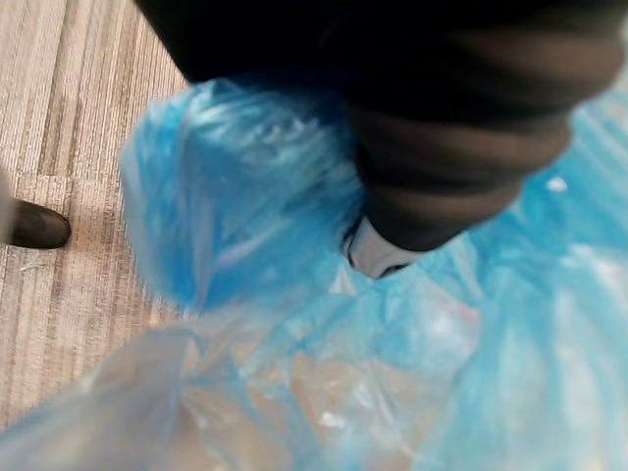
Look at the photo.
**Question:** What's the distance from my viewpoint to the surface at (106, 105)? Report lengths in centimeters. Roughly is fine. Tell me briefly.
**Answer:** The surface at (106, 105) has a depth from the camera of 55 centimetres.

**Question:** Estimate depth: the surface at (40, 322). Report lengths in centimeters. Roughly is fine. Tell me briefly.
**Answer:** The depth of the surface at (40, 322) is 50 centimetres.

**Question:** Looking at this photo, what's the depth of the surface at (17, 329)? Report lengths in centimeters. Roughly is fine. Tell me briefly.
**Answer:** The range from the camera to the surface at (17, 329) is 49 centimetres.

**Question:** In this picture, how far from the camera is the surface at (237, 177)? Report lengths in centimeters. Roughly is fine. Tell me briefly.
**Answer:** The surface at (237, 177) appears at a camera distance of 9 centimetres.

